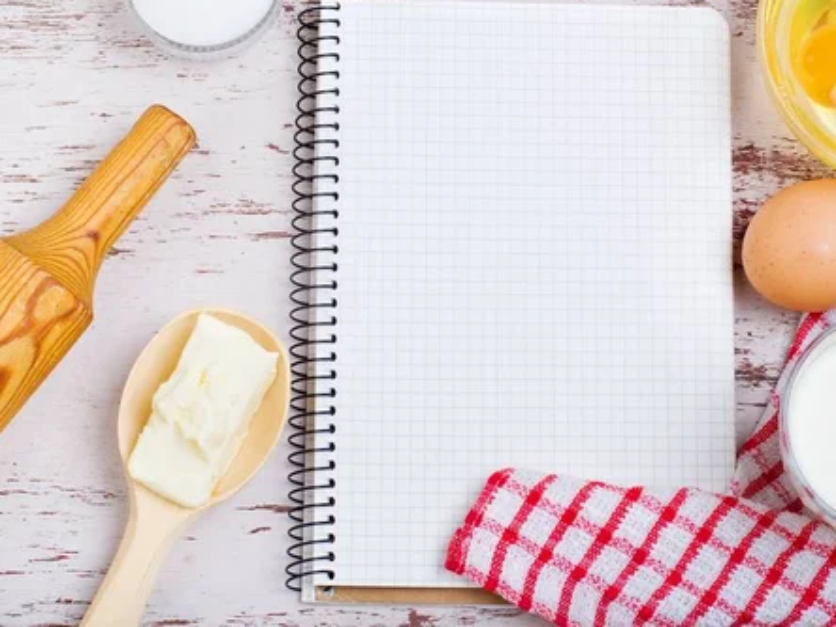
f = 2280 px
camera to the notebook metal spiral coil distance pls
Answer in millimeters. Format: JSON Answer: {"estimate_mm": 816}
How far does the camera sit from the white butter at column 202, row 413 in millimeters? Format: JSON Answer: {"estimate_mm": 782}
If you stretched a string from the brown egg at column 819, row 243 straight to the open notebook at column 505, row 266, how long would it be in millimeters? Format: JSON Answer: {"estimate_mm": 118}
